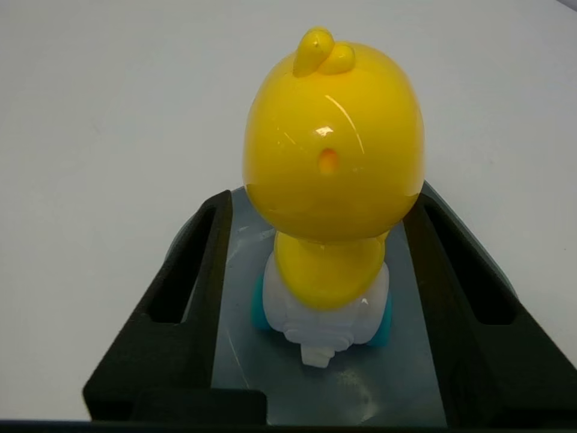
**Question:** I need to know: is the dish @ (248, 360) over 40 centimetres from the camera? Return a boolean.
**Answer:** False

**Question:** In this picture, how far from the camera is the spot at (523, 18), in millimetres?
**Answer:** 290 millimetres

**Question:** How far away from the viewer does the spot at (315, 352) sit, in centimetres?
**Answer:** 15.2 centimetres

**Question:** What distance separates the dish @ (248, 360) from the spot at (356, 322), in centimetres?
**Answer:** 5.6 centimetres

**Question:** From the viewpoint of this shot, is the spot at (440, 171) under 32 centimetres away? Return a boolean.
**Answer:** True

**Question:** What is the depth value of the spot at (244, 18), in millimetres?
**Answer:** 321 millimetres

